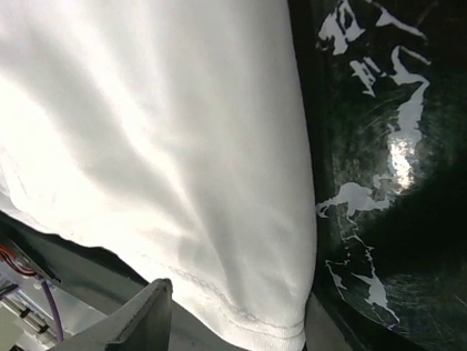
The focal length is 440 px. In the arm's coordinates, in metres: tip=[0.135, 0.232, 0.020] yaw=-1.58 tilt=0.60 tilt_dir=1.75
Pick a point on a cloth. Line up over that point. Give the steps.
Cloth: at (112, 99)
Where the gripper would land: (236, 288)
Offset right in the picture ≈ -0.038 m
Offset up in the picture ≈ 0.062 m
Picture right, in the arm's axes = (cos(yaw), sin(yaw)) = (cos(-1.58), sin(-1.58)) = (-0.009, -1.000)
Picture up, in the arm's axes = (-sin(yaw), cos(yaw)) = (1.000, -0.009)
Move = offset right · picture right + offset up · picture up = -0.038 · (-0.009, -1.000) + 0.062 · (1.000, -0.009) = (0.062, 0.037) m
New position = tip + move = (0.135, 0.232) + (0.062, 0.037) = (0.197, 0.269) m
Length of the move = √(0.062² + 0.037²) = 0.072 m
Lined up before the move (within 0.02 m)? 0.072 ≥ 0.02, so no
